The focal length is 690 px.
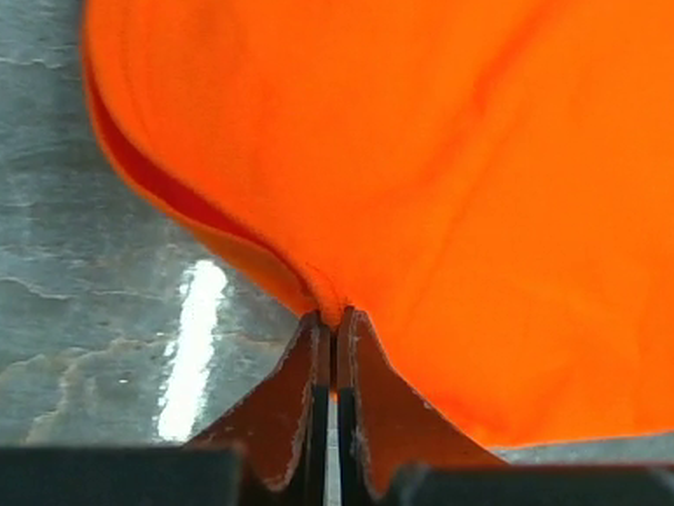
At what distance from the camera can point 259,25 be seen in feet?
0.634

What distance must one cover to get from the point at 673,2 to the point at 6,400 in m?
0.261

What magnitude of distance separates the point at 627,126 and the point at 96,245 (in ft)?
0.635

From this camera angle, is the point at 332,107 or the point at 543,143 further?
the point at 543,143

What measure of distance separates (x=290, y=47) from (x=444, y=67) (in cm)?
5.2

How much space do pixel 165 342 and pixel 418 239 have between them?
0.088 metres

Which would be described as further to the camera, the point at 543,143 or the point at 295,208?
the point at 543,143

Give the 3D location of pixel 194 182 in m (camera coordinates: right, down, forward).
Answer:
(-0.041, -0.020, 0.197)

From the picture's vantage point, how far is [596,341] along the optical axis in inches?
10.92

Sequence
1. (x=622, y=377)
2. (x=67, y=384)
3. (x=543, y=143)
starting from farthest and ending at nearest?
1. (x=622, y=377)
2. (x=543, y=143)
3. (x=67, y=384)

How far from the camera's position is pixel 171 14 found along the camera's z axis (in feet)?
0.603

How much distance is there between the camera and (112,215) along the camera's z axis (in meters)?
0.191

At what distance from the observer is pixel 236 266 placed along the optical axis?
210mm

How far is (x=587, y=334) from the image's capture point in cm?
27.5

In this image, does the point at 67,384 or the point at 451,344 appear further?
the point at 451,344

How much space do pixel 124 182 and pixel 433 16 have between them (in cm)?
10.6

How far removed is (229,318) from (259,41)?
3.30 inches

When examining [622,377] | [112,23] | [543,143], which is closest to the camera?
[112,23]

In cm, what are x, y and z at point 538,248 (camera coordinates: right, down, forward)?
(7.5, -0.2, 25.4)

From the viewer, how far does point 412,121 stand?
0.715 feet

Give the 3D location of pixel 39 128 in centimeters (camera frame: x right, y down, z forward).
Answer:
(-7.8, -3.3, 17.8)

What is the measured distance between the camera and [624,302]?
0.278 metres

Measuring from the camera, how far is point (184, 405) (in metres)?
0.214
